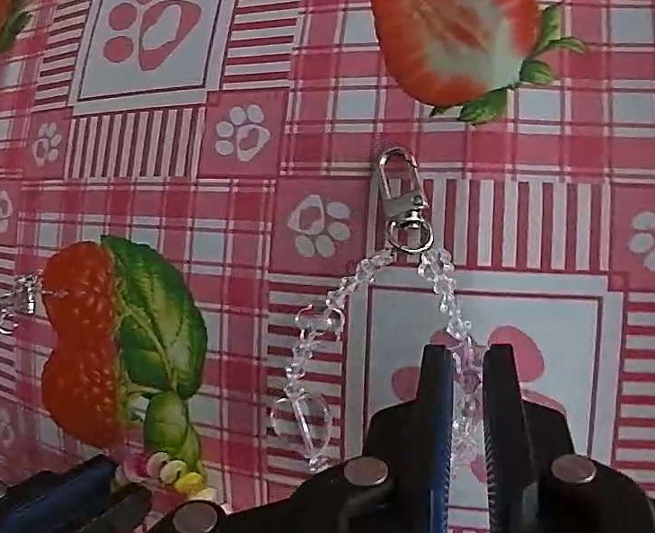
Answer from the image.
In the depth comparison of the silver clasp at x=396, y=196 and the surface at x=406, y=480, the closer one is the surface at x=406, y=480.
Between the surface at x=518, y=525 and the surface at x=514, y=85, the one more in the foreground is the surface at x=518, y=525.
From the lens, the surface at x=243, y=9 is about 0.176m away.
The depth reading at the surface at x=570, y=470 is 0.071m.
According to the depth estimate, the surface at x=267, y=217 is 0.169m from the camera.
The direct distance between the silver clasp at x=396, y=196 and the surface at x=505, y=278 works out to 0.038m.
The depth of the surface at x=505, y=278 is 0.143m.
